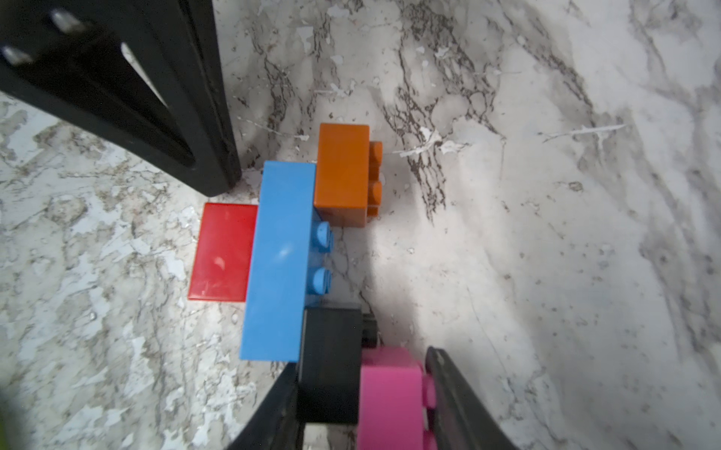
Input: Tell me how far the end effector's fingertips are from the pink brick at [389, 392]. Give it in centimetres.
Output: 2.3
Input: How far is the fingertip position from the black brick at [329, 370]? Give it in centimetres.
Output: 2.4
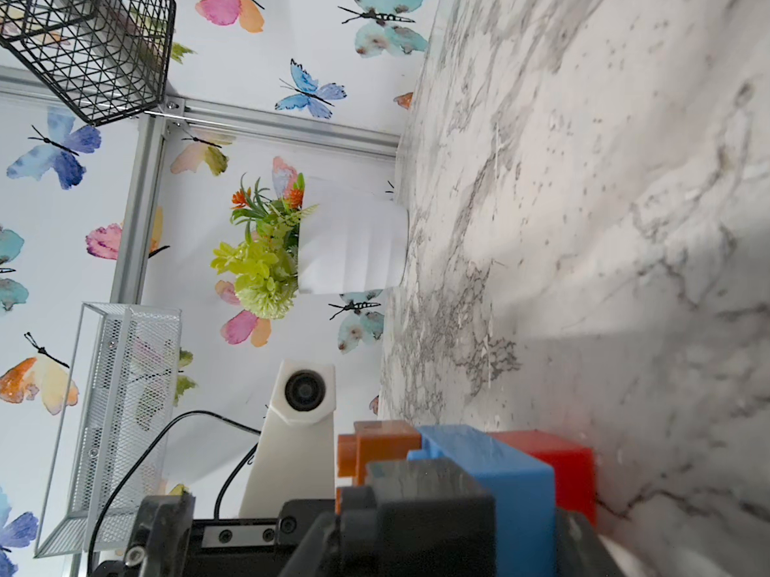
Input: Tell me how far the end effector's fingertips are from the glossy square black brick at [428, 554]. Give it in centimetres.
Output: 3.1
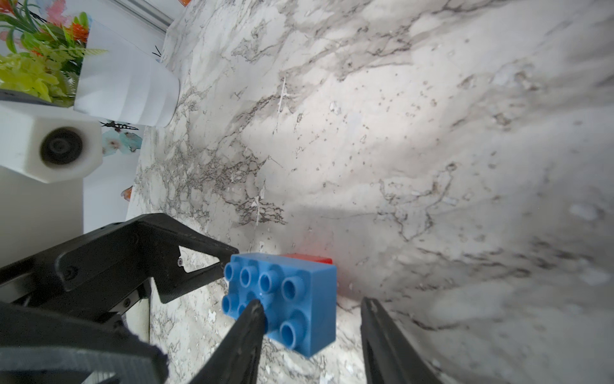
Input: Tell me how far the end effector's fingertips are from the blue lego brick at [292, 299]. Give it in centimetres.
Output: 1.7
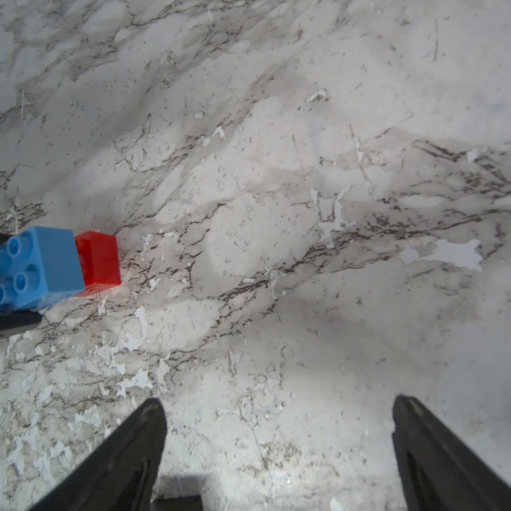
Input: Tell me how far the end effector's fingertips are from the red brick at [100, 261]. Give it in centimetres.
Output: 13.9
